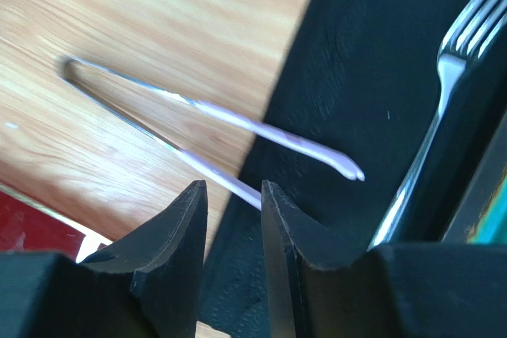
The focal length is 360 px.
Input: Seen in this image, does the fork seen at <493, 6> lie left or right of the gripper?
Output: Right
Input: In the photo, is the fork seen at <493, 6> right or left of the tweezers seen at <329, 156>?
Output: Right
Input: Within the camera frame, is the fork seen at <493, 6> situated up or down from the tweezers seen at <329, 156>?
Output: Up
Input: Can you tell me whether moving the gripper 22 centimeters forward would bring its fingertips beyond the fork seen at <493, 6>? Reply YES or NO.
Output: YES
